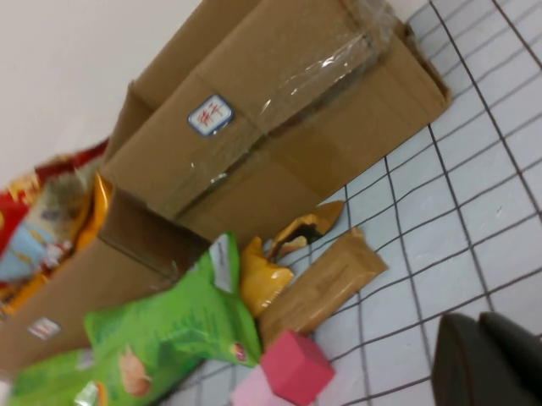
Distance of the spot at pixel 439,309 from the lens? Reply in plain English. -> Along the camera's viewing axis, the spot at pixel 439,309 is 0.358 meters out.
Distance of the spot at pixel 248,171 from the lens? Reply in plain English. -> Along the camera's viewing axis, the spot at pixel 248,171 is 0.480 meters out.
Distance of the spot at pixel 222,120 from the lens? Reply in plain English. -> Along the camera's viewing axis, the spot at pixel 222,120 is 0.436 meters out.
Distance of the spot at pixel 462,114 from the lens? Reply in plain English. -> Along the camera's viewing axis, the spot at pixel 462,114 is 0.450 meters out.
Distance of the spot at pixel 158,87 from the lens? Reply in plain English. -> Along the camera's viewing axis, the spot at pixel 158,87 is 0.585 meters out.
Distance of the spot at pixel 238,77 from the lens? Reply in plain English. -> Along the camera's viewing axis, the spot at pixel 238,77 is 0.409 meters out.
